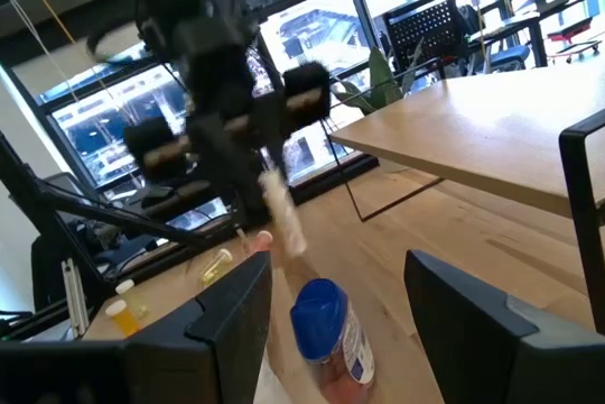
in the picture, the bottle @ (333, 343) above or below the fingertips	below
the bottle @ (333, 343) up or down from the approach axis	down
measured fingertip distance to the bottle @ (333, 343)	16.8 centimetres
